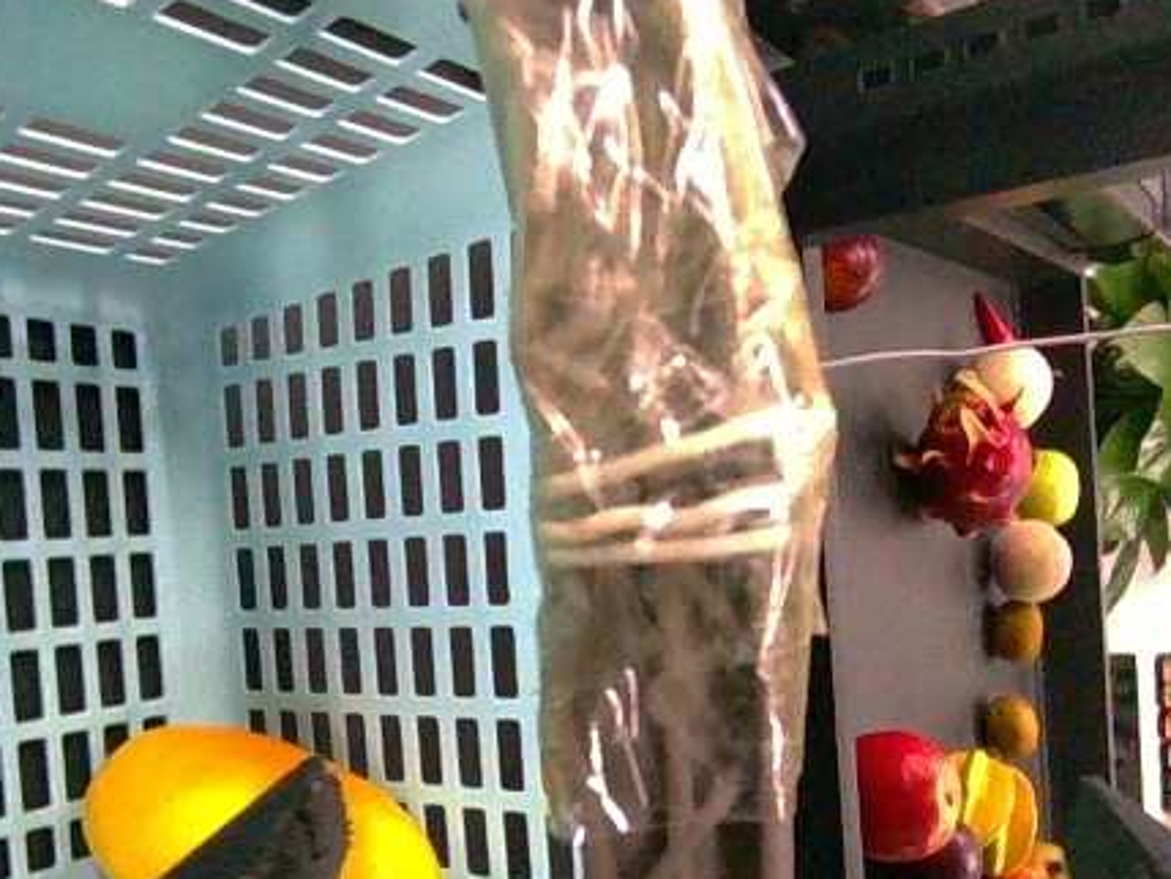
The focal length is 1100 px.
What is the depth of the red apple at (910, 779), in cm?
82.1
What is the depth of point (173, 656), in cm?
36.6
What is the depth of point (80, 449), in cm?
34.5
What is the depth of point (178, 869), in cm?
8.1
